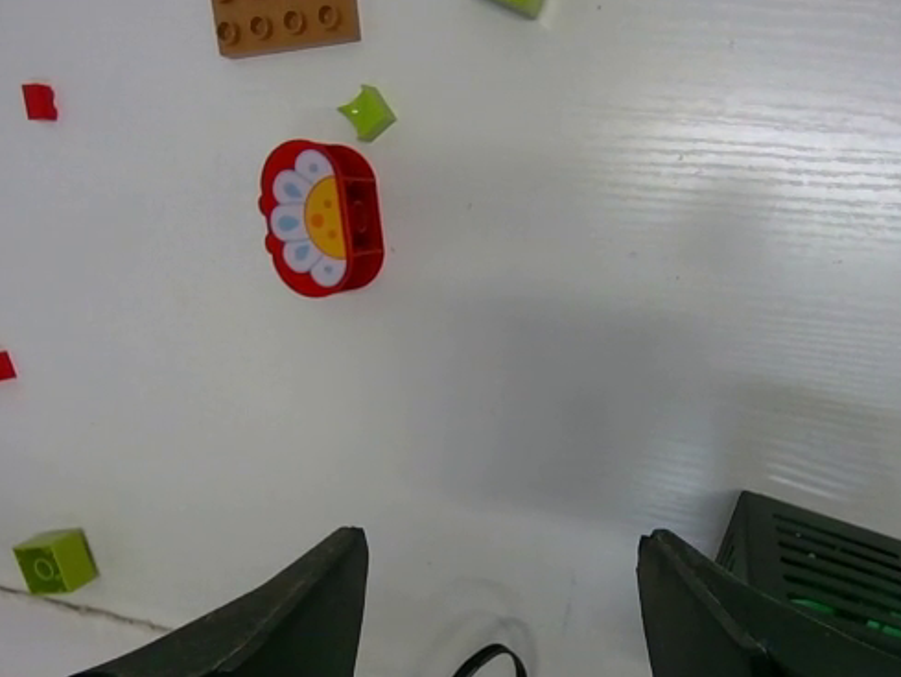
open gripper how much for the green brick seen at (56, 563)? approx. 4.1 cm
